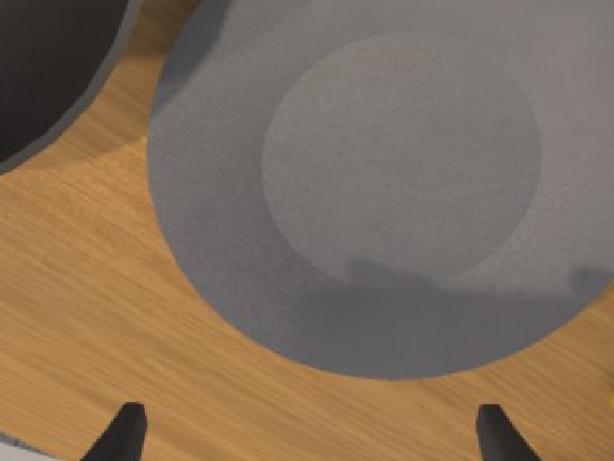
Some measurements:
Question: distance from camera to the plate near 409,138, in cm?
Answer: 21.0

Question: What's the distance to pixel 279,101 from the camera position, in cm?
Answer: 20.6

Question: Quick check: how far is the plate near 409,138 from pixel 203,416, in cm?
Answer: 16.1

